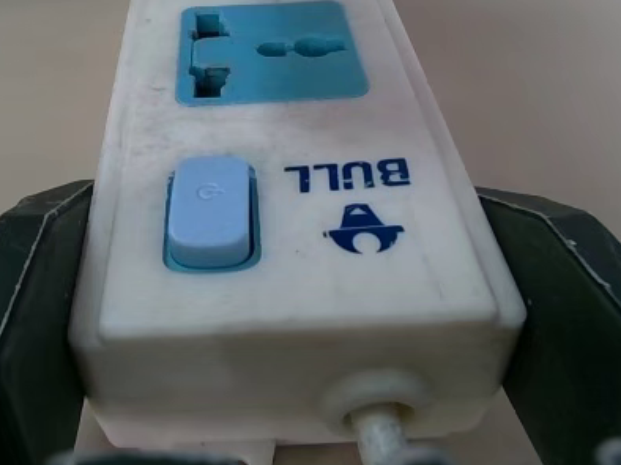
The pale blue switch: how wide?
10mm
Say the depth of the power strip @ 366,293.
74mm
